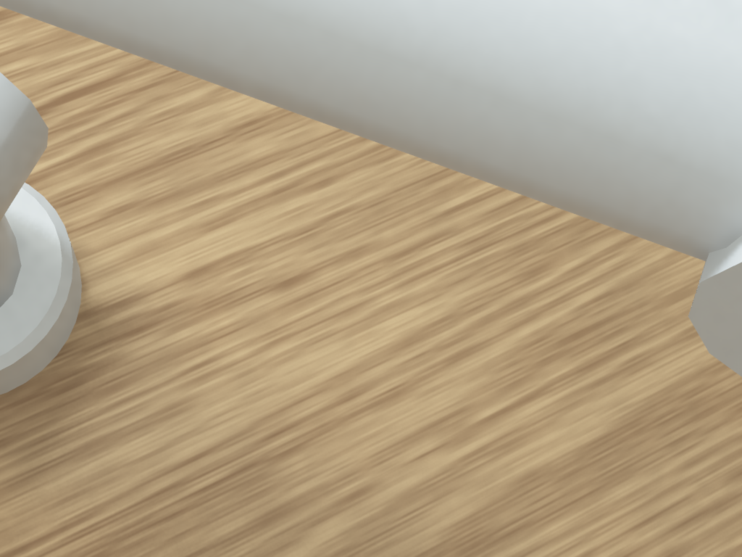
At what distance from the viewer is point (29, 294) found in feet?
1.483

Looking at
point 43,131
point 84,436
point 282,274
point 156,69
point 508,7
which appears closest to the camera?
point 508,7

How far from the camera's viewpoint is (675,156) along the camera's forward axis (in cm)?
21.4

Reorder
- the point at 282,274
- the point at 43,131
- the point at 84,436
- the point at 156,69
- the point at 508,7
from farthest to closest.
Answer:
the point at 156,69, the point at 282,274, the point at 84,436, the point at 43,131, the point at 508,7

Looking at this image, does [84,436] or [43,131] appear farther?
[84,436]

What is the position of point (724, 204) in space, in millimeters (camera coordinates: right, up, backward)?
(72, 15, -219)

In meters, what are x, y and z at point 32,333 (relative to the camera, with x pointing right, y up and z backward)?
(-0.140, -0.023, -0.447)

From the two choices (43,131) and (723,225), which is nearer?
(723,225)

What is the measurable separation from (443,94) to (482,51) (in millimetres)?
11

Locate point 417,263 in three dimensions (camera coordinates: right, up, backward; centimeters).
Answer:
(2.2, 0.7, -51.5)

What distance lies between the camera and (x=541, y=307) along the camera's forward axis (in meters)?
0.513

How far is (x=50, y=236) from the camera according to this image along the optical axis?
1.519ft

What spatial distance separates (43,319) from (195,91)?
150 millimetres

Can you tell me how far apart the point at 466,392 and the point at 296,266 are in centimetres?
9.8

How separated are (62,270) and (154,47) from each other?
25.9 centimetres

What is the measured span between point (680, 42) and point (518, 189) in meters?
0.046

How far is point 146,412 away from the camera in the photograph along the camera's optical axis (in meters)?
0.474

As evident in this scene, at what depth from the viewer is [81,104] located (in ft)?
1.733

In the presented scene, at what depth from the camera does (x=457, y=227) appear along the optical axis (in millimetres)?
525

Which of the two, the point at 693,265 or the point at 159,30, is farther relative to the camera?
the point at 693,265

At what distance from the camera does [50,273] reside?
45.7 cm

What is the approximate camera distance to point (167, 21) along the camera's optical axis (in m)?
0.210
